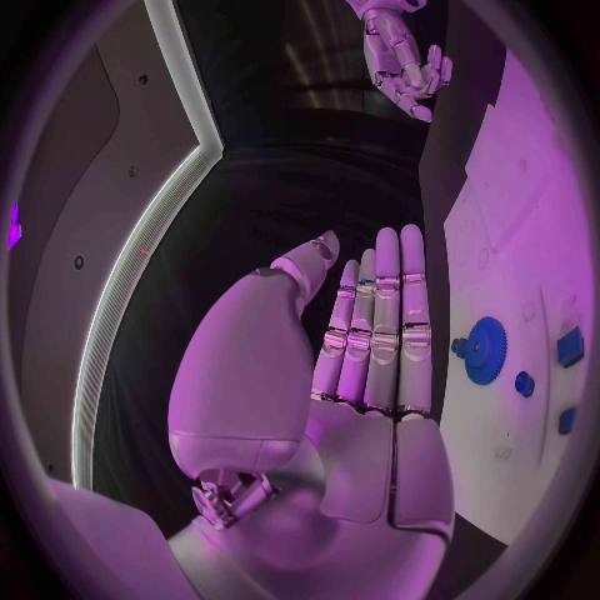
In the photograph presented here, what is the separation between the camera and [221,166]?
1183mm

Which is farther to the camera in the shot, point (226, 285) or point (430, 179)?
point (226, 285)

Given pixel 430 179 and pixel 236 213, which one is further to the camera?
pixel 236 213

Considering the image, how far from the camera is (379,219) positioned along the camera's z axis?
0.773m

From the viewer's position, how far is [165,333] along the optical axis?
0.769 m

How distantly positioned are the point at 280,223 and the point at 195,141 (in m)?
1.066

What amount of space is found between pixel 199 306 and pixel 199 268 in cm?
19.8

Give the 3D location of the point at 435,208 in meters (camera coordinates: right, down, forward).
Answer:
(0.318, -0.179, 0.315)

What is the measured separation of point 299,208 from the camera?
873mm

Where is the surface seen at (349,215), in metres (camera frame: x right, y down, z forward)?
(0.235, -0.346, 0.806)

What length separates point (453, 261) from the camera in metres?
0.232

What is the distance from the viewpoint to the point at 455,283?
0.717ft

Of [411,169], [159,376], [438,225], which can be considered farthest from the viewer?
[411,169]

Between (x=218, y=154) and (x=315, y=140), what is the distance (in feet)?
2.889

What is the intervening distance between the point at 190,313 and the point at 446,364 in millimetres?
994

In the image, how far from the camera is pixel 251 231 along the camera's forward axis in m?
0.874

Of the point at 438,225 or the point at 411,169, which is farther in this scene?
the point at 411,169

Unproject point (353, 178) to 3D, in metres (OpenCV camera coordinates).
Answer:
(0.299, -0.584, 0.892)

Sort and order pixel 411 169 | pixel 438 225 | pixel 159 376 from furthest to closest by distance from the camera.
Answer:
pixel 411 169, pixel 159 376, pixel 438 225

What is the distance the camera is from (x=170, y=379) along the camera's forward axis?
686 mm

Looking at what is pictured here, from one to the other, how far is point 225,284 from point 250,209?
1.313 feet

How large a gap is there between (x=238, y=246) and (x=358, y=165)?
0.831 metres

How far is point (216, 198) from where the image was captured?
104.1cm
